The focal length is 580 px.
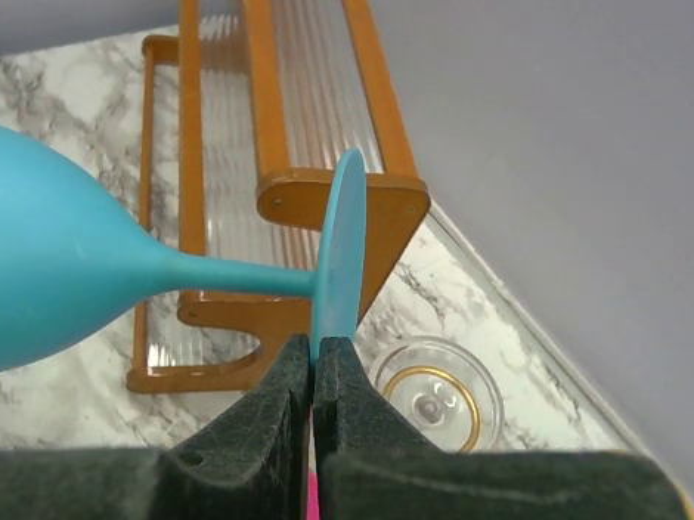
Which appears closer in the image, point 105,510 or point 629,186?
point 105,510

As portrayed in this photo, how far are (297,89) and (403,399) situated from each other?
24.7 cm

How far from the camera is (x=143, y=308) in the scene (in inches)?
22.39

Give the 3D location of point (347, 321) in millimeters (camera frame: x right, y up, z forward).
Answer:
(0, -18, 173)

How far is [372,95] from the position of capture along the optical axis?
1.374 feet

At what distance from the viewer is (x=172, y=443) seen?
0.525 m

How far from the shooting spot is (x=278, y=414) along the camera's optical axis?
0.302ft

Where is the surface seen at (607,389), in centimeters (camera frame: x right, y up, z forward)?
(31.1, -15.4, 68.7)

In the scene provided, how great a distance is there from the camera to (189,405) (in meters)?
0.549

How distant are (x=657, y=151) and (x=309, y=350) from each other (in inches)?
20.74

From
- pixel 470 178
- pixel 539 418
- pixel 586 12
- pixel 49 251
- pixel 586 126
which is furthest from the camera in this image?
pixel 470 178

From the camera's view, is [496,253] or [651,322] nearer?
[651,322]

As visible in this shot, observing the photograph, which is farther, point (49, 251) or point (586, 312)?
point (586, 312)

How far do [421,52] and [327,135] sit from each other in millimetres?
383

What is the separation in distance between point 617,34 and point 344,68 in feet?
0.896

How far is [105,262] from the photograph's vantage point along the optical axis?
15.4 cm

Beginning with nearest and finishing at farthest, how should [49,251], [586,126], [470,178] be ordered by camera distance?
1. [49,251]
2. [586,126]
3. [470,178]

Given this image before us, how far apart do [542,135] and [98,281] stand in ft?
1.883

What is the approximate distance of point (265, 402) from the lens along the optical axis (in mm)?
97

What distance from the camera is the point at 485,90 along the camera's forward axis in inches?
26.52

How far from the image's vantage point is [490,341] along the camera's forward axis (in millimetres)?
690

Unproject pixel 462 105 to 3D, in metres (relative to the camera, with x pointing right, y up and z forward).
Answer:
(0.140, 0.186, 0.707)

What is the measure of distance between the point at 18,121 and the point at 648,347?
0.763m
